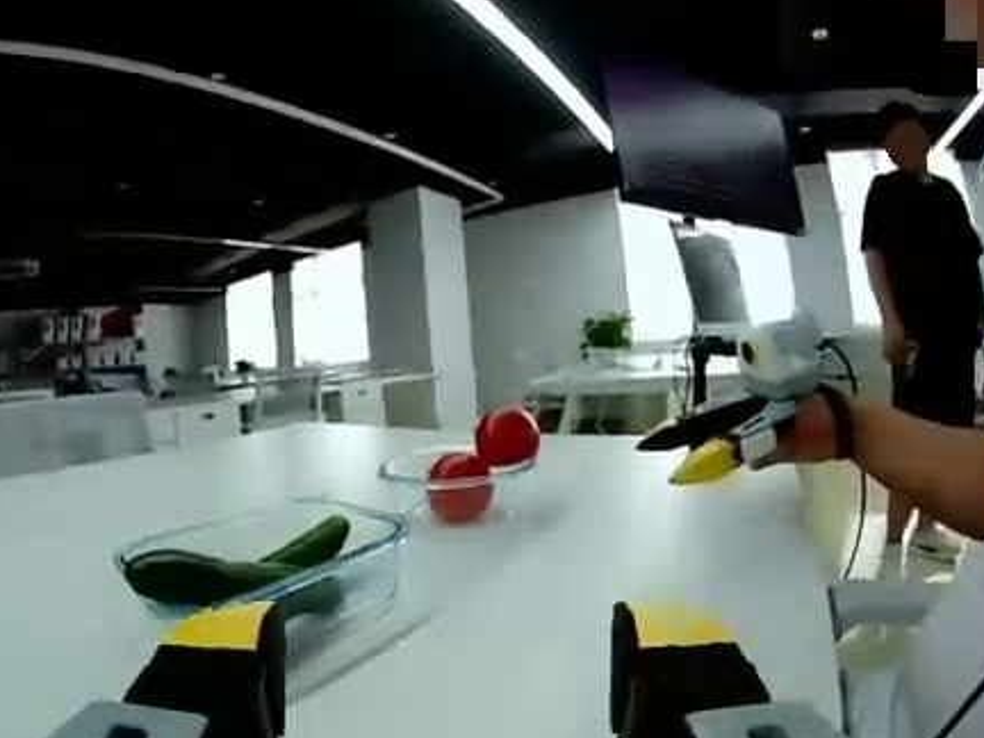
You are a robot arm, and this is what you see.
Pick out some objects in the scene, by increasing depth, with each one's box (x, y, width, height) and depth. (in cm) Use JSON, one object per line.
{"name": "green cucumber", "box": [123, 549, 221, 68], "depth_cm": 20.5}
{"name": "clear glass bowl", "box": [114, 497, 294, 200], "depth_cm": 29.2}
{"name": "green cucumber", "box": [262, 515, 89, 54], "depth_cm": 34.2}
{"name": "red tomato", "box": [428, 451, 66, 73], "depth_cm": 46.8}
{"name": "red tomato", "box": [474, 408, 66, 59], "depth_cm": 47.1}
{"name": "clear glass bowl", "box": [380, 444, 155, 84], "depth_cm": 57.2}
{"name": "black monitor", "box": [606, 66, 198, 169], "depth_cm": 83.6}
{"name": "black monitor", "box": [670, 223, 79, 110], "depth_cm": 91.9}
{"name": "white chair", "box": [251, 369, 72, 61], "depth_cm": 279.8}
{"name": "green potted plant", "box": [581, 312, 52, 52], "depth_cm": 288.6}

